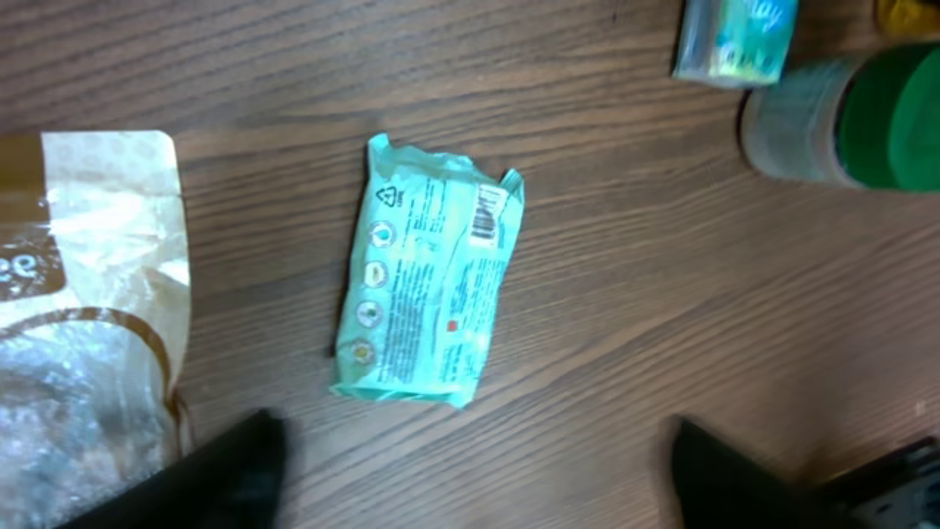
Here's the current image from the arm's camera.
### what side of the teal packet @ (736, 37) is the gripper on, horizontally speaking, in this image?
left

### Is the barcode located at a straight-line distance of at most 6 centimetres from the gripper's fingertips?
No

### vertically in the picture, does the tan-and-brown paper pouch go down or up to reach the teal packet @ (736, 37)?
up

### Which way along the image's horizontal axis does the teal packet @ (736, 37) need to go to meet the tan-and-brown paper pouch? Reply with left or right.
left

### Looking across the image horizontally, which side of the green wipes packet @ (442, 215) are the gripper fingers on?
right

